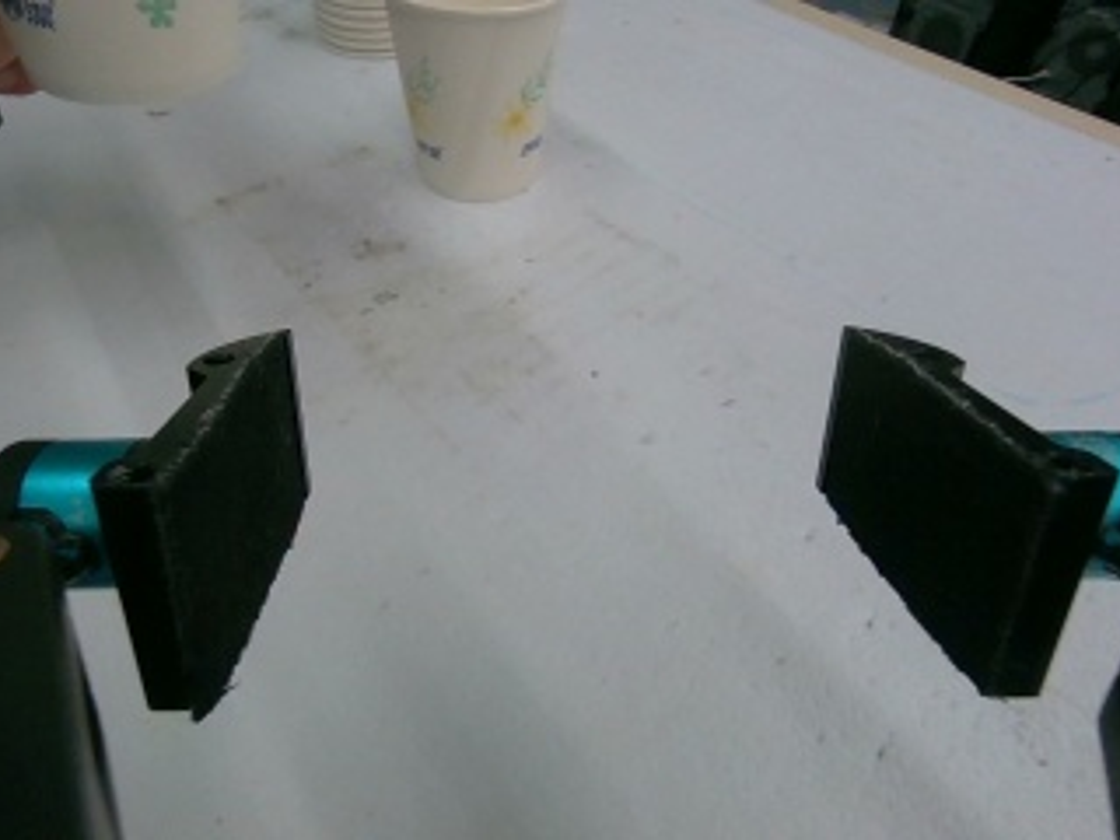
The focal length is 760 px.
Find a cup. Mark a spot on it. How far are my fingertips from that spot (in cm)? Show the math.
Where the fingertips would meet: pixel (563, 463), depth ≈ 11.2 cm
Cup: pixel (474, 43), depth ≈ 26.8 cm
Ahead = object depth − fingertip depth = 26.8 − 11.2 = 15.6 cm
Right of the fingertips ≈ -1.9 cm
Down from the fingertips ≈ -13.9 cm
Total distance = √(ahead² + right² + down²) = √(15.6² + (-1.9)² + (-13.9)²) = 21.0 cm
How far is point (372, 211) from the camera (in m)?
0.317
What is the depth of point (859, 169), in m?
0.344
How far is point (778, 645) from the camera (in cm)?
19.3
